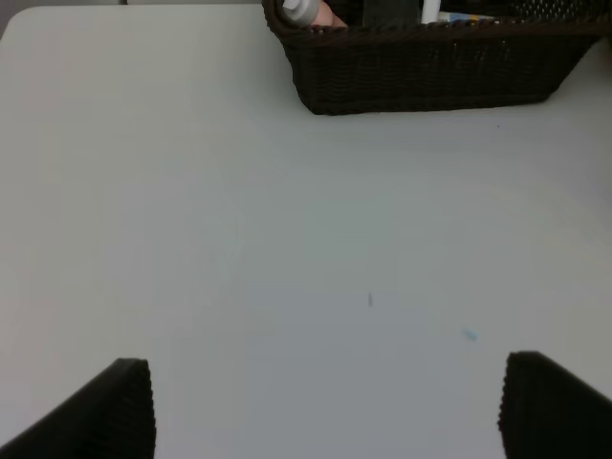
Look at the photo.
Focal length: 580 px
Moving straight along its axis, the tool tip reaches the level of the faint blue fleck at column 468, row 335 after 10 inches.
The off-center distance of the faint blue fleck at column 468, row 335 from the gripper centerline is 4 inches to the right.
